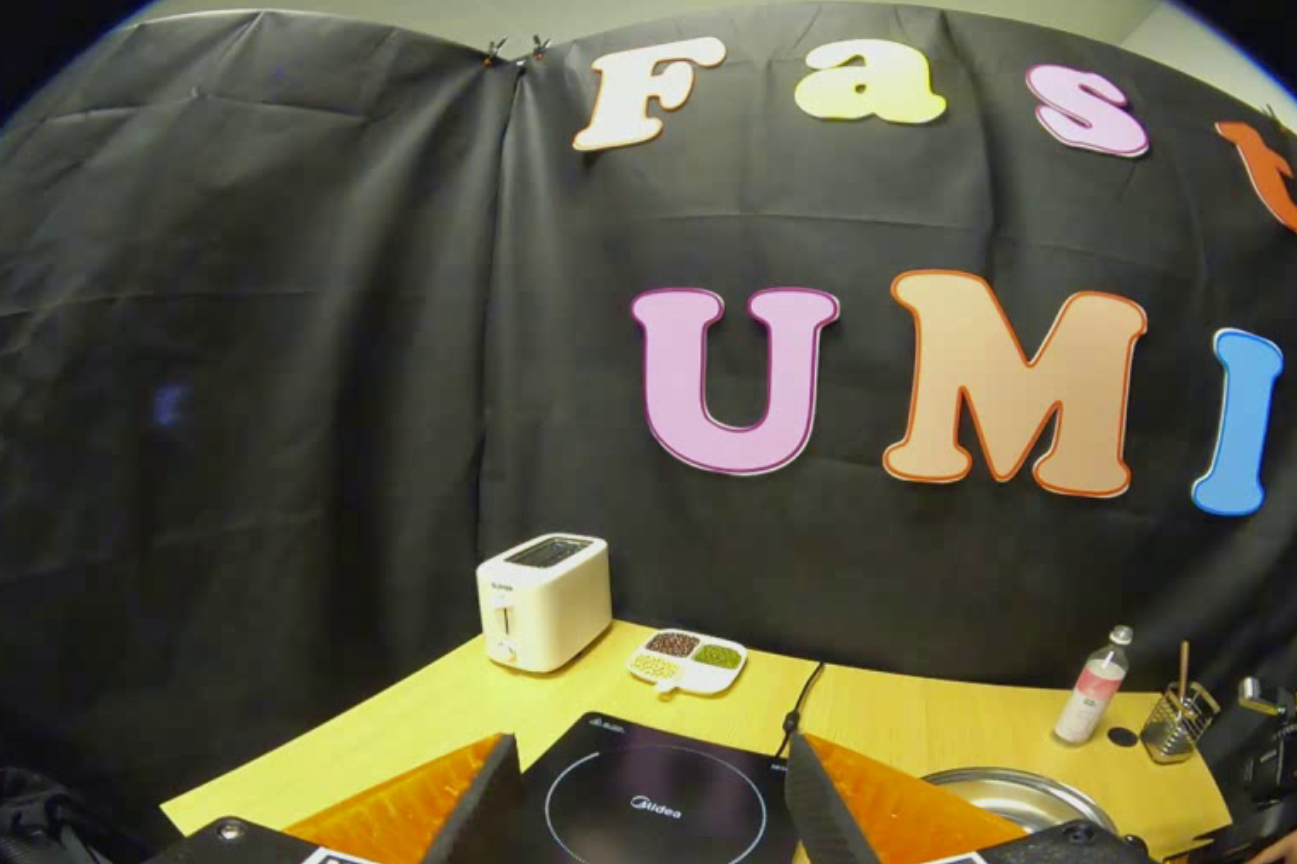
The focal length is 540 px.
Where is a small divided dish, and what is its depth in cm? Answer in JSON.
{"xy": [687, 660], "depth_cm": 75.2}
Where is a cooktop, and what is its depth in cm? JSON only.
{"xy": [641, 837], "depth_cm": 36.3}
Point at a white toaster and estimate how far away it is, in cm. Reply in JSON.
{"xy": [542, 602], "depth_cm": 67.3}
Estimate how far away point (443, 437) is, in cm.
87.4
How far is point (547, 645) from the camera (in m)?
0.688
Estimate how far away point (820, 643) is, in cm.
76.8
